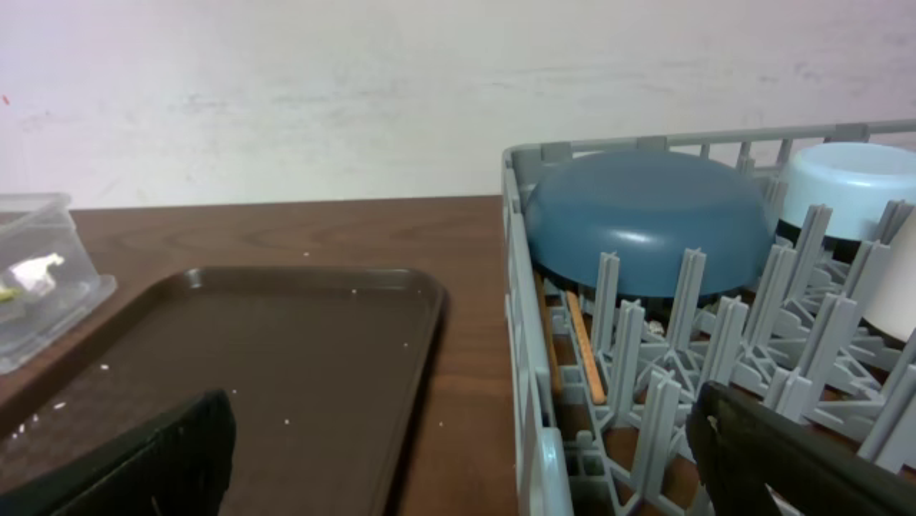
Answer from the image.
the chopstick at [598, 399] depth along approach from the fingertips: 14.9 centimetres
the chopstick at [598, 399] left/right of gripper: Right
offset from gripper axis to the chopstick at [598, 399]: Right by 8.7 centimetres, then down by 12.4 centimetres
